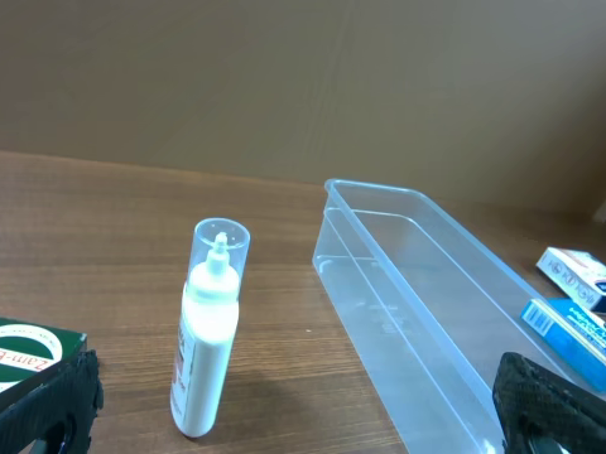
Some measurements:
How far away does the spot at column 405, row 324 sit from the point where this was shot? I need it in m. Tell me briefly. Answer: The depth of the spot at column 405, row 324 is 0.298m.
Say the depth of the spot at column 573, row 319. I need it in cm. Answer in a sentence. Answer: The distance from the camera to the spot at column 573, row 319 is 45.6cm.
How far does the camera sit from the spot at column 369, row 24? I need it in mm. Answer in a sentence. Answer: Measured from the camera, the spot at column 369, row 24 is 567mm away.
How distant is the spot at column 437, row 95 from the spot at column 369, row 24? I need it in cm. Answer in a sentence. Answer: In the real scene, the spot at column 369, row 24 and the spot at column 437, row 95 are separated by 17.1cm, point to point.
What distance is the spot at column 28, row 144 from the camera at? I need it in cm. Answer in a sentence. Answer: The estimated depth of the spot at column 28, row 144 from the camera is 52.2cm.
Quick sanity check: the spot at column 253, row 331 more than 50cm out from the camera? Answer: No.
